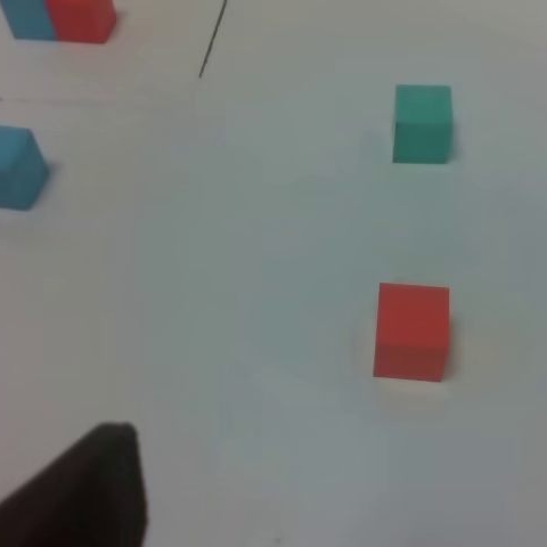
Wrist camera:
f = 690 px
If the photo were cut along a vertical line running between the teal-green cube seen at (424, 119) and the blue block seen at (9, 170), which piece would hold the teal-green cube seen at (424, 119), the right or left one?
right
In image coordinates where x increases rightward, what sign, positive or negative, does the horizontal displacement from the blue block seen at (9, 170) to the red block seen at (411, 336) have?
positive
Starting from the centre of the picture, which direction leads toward the red block seen at (411, 336), left or right?
right
When handing tools across in bottom-to-top image order, which of the red block seen at (411, 336) or the teal-green cube seen at (424, 119) passes over last?
the teal-green cube
